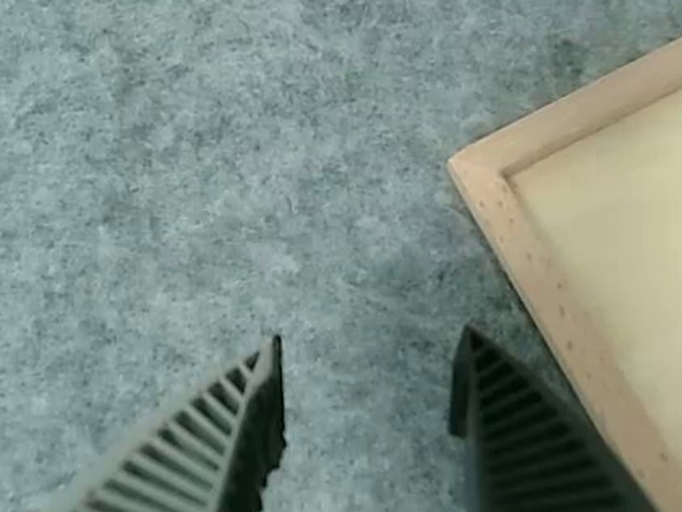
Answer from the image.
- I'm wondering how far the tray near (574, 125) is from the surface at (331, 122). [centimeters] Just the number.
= 6.3
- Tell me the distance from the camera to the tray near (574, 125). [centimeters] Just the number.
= 18.2
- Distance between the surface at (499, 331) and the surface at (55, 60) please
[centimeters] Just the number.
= 14.6
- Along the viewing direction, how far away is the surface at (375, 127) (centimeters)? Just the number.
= 19.5
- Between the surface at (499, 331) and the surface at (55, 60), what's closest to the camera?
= surface at (499, 331)
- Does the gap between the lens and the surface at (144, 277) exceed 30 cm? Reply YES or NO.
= NO.
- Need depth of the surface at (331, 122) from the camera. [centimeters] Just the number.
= 19.7
